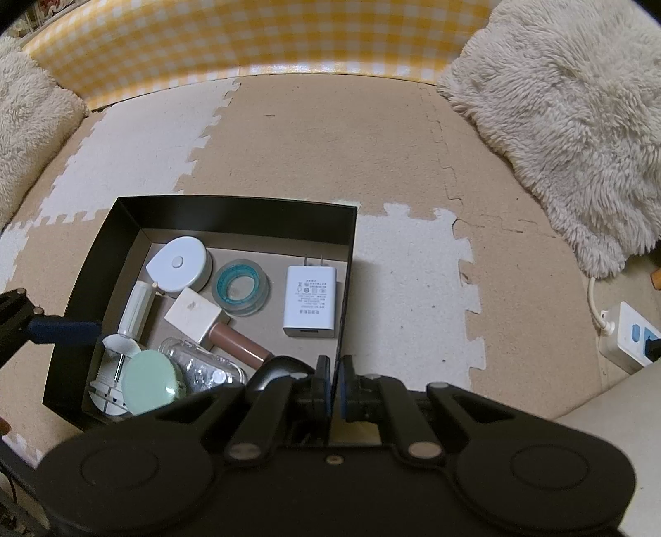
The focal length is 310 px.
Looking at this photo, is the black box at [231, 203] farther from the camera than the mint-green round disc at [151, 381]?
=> Yes
